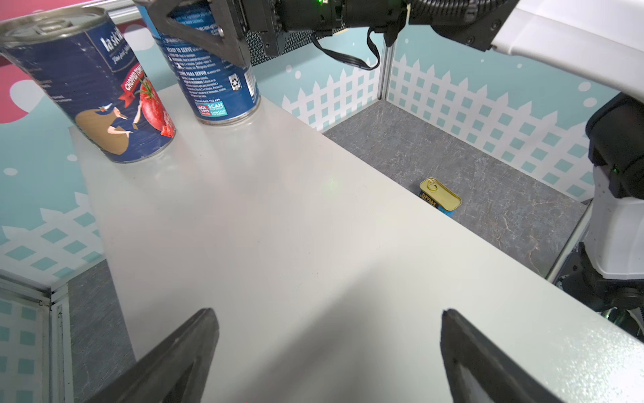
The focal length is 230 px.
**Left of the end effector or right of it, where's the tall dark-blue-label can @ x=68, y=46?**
left

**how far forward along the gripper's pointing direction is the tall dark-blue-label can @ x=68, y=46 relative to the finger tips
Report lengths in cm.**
around 13.2 centimeters

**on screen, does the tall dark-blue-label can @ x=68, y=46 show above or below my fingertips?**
above

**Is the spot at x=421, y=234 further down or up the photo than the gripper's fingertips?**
up

